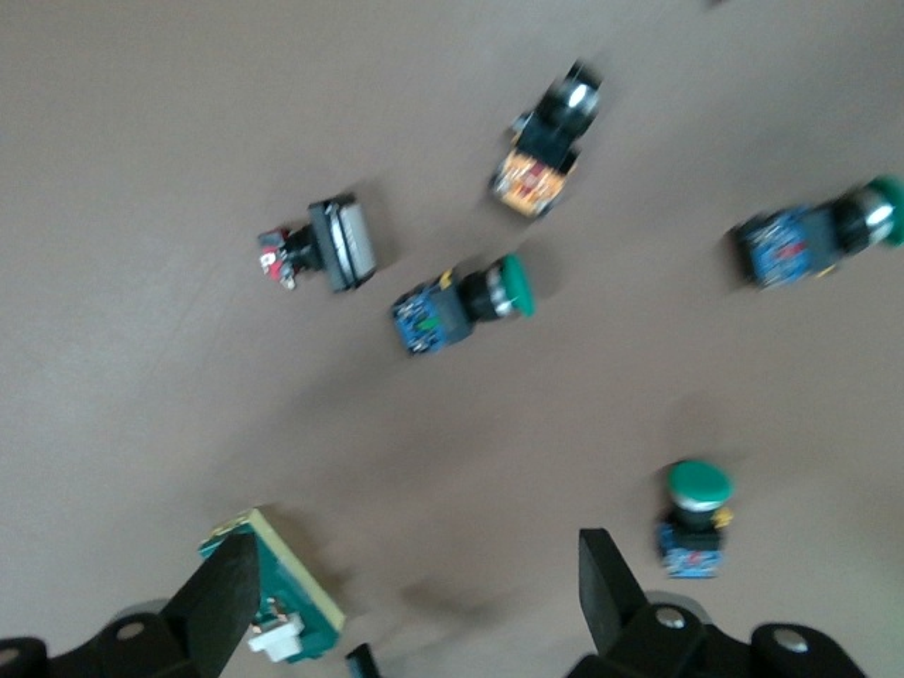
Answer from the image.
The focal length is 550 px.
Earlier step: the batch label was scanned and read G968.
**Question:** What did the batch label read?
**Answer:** The batch label read G968.

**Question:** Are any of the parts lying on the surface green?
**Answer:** Yes, several of the parts have green on them.

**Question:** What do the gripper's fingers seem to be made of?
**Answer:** They seem to be made of black plastic or dark-coated metal.

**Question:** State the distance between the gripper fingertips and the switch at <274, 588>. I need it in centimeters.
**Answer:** ~27.5 cm

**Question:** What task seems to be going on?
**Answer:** The gripper seems to be picking up or sorting small components scattered on a flat surface.

